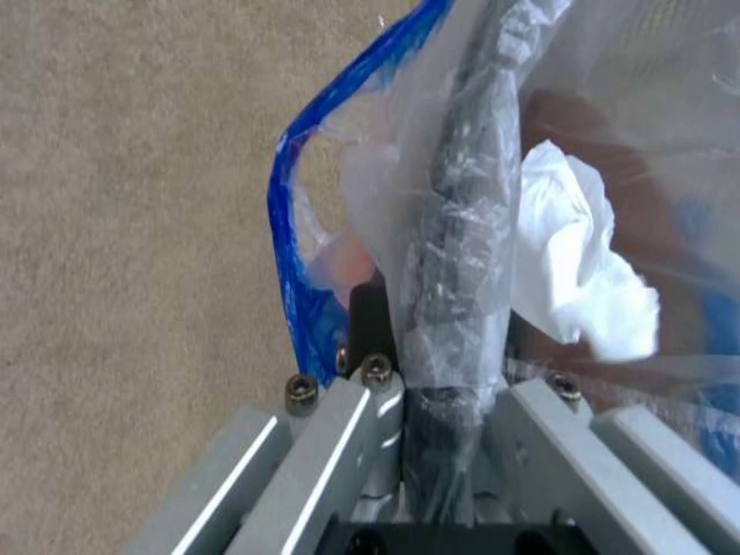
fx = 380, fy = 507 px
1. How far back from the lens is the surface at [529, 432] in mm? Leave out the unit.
79
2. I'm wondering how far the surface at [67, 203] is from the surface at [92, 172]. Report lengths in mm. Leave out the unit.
31
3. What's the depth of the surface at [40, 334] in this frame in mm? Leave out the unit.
341
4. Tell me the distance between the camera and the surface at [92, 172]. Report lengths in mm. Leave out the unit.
369
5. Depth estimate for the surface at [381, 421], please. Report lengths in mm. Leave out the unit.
93
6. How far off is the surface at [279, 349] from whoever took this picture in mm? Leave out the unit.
401
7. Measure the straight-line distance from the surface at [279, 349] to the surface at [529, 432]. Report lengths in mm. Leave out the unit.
349
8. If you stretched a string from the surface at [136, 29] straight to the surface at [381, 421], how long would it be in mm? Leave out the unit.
452
